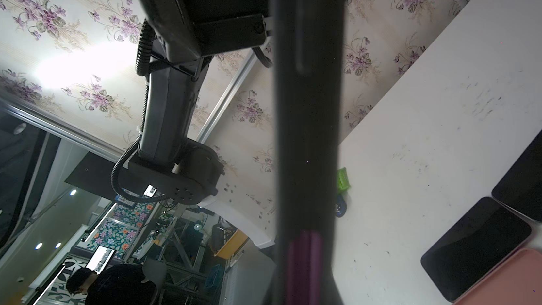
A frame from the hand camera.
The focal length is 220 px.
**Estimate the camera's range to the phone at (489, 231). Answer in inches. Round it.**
About 12 in.

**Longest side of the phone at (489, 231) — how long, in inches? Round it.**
Looks like 6 in.

